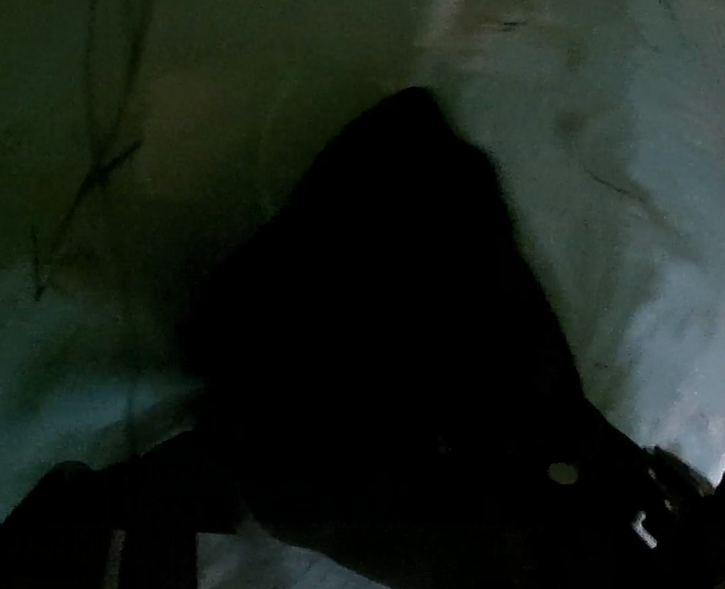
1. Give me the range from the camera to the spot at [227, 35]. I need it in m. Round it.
Somewhere near 0.11 m.
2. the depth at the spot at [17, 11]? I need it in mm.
Looks like 72 mm.
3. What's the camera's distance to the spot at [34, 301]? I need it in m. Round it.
I'd estimate 0.09 m.
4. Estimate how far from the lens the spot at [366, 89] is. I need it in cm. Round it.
Approximately 14 cm.
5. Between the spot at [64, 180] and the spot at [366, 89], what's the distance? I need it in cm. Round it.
That's roughly 11 cm.
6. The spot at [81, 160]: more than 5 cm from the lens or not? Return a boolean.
True
